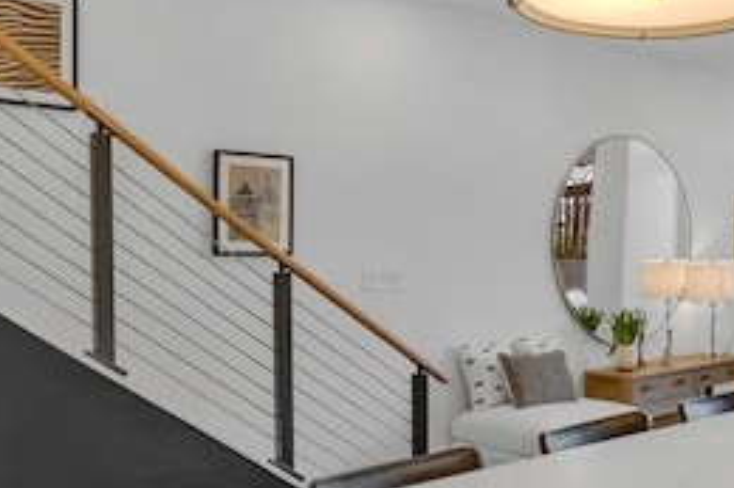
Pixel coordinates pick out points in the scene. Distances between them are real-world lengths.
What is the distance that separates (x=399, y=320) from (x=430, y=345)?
0.82 ft

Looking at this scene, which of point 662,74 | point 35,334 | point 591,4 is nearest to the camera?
point 591,4

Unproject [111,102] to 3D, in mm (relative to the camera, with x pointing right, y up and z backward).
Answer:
(-984, 567, -3809)

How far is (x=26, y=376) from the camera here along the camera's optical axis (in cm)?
270

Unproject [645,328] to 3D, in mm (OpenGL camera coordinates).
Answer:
(1811, -551, -5423)

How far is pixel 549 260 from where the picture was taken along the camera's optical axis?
5104 millimetres

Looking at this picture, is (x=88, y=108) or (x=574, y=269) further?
(x=574, y=269)

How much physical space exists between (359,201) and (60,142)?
1350 mm

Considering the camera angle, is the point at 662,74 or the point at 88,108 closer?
the point at 88,108

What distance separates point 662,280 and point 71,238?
126 inches

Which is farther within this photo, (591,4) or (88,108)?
(88,108)

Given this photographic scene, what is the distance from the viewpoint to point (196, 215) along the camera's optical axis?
13.0 ft

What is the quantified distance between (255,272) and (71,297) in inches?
31.0

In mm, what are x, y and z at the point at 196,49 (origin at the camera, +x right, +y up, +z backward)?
(-696, 840, -4010)

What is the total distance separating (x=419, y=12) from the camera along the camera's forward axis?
4.65 metres

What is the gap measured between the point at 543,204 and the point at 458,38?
109cm

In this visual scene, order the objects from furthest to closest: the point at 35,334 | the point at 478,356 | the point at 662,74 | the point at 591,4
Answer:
1. the point at 662,74
2. the point at 478,356
3. the point at 35,334
4. the point at 591,4

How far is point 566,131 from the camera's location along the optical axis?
521cm

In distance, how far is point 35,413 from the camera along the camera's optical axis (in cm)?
271

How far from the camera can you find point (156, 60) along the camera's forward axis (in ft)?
12.8

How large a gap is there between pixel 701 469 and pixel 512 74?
3413mm

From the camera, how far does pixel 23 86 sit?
3611 mm

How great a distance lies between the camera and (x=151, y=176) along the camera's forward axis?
390 centimetres
